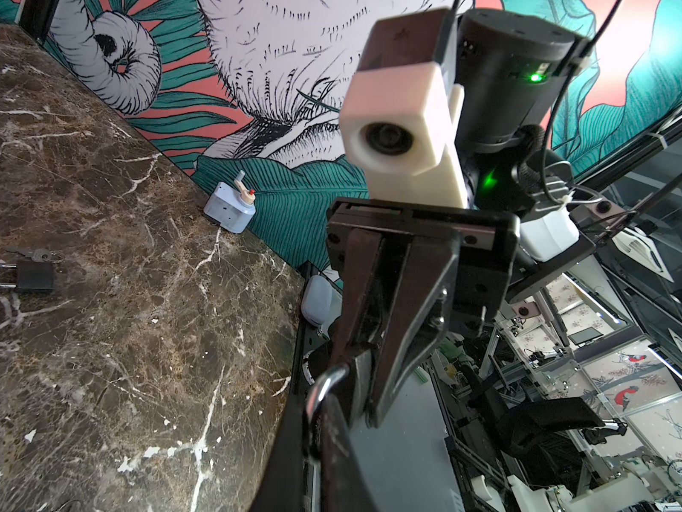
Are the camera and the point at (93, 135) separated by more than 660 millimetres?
No.
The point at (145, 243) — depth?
~400 millimetres.
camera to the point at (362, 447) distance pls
~524 millimetres.
